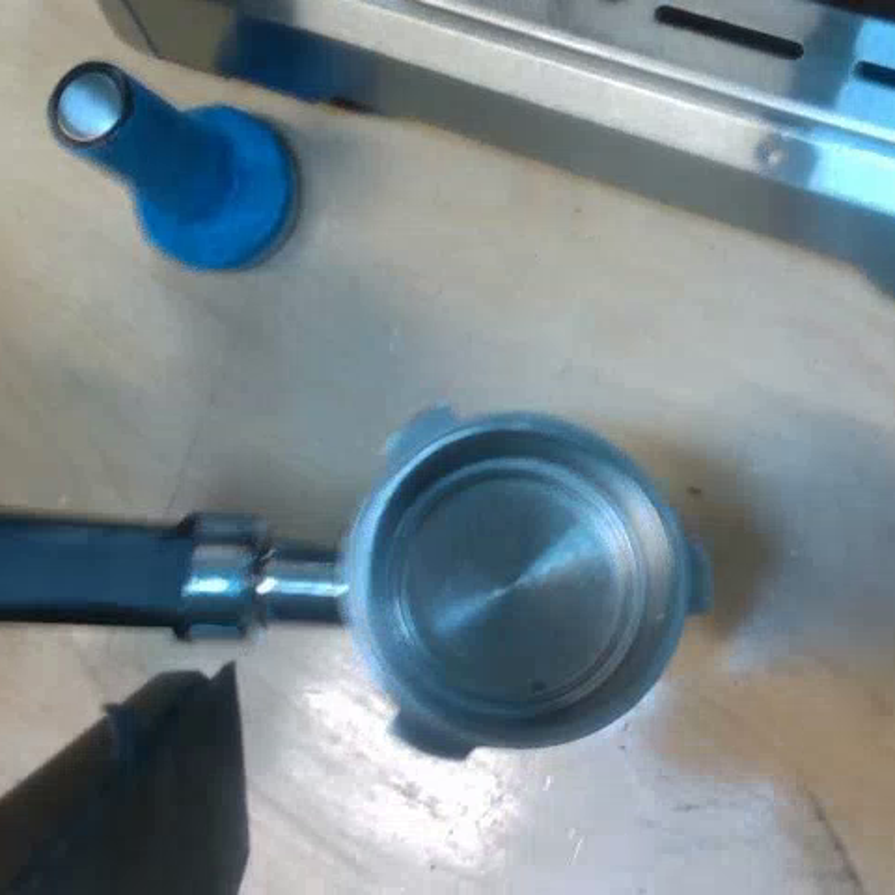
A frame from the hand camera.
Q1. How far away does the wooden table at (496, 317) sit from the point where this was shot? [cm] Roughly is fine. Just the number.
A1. 33

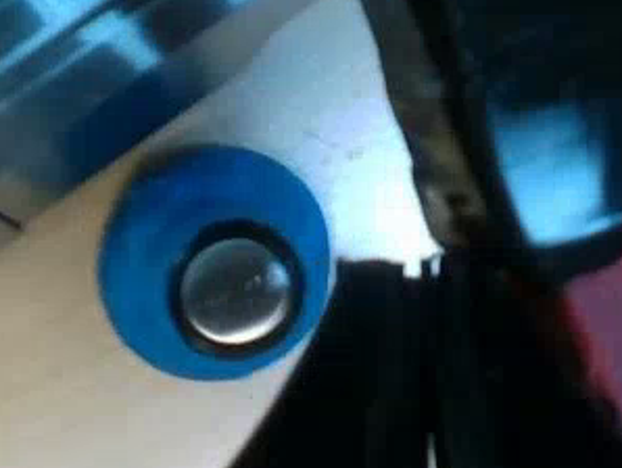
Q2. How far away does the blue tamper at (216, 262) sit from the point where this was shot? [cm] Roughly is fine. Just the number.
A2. 26

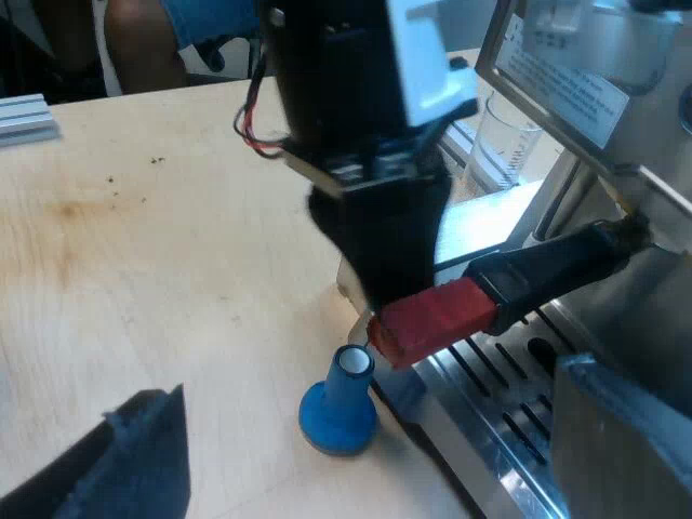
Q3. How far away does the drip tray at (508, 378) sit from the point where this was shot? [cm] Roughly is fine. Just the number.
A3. 41

